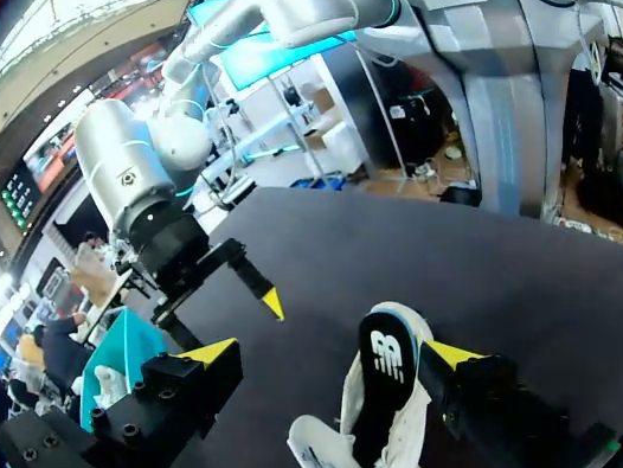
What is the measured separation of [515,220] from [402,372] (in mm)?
338

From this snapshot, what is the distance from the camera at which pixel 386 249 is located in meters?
0.45

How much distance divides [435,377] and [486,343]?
0.25 m

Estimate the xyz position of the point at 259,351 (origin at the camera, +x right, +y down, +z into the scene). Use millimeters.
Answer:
(-95, 207, 406)

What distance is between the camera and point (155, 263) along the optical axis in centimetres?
17.6

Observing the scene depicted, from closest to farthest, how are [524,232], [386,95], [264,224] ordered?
[524,232] < [264,224] < [386,95]

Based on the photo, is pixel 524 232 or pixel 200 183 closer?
pixel 524 232

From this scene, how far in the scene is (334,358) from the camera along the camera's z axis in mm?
332

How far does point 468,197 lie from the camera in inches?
39.57

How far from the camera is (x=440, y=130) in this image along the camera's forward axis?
6.734 ft

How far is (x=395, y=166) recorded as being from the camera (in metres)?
2.18

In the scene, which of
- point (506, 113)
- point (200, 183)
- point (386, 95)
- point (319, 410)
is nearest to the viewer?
point (319, 410)

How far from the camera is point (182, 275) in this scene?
235mm

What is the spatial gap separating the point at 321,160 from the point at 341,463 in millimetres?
2296

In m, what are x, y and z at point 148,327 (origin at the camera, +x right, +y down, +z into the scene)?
(-0.467, 0.253, 0.564)

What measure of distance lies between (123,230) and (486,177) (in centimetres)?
87.7

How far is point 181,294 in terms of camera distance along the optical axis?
0.797ft

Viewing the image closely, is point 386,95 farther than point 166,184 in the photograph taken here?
Yes

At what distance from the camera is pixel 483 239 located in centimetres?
34.5

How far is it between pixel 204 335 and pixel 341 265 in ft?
1.17

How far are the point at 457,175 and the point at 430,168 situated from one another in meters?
0.25

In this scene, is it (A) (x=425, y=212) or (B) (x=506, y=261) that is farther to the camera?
(A) (x=425, y=212)

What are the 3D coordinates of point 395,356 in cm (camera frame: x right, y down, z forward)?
(7.8, 11.6, 20.9)
